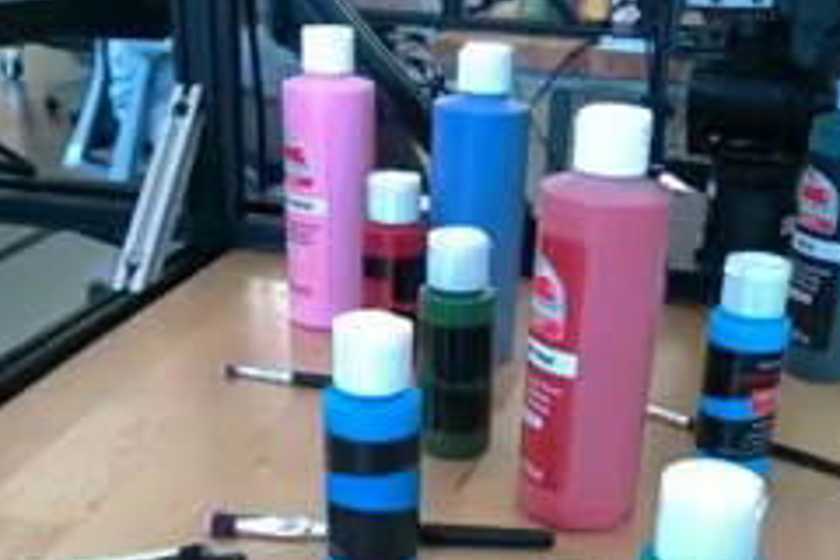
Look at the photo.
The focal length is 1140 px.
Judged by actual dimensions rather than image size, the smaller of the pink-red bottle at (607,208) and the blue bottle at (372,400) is the blue bottle.
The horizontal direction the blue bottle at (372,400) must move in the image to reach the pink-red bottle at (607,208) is right.
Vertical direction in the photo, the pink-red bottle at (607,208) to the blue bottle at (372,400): down.
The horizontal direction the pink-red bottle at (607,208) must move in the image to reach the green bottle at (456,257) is left.
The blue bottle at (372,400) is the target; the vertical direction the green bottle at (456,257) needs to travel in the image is down.
